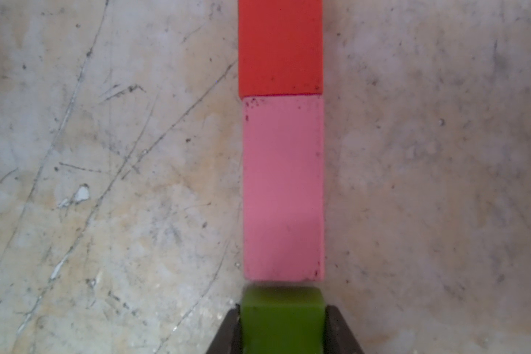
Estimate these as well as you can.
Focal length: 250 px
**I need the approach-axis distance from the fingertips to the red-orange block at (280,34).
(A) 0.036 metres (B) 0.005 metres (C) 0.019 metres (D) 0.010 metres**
A

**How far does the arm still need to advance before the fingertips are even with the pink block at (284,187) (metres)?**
0.015 metres

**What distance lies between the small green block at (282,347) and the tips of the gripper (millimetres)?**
9 millimetres

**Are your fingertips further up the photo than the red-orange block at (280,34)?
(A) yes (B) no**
B

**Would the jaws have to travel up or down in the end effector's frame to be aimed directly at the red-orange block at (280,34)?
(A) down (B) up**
B

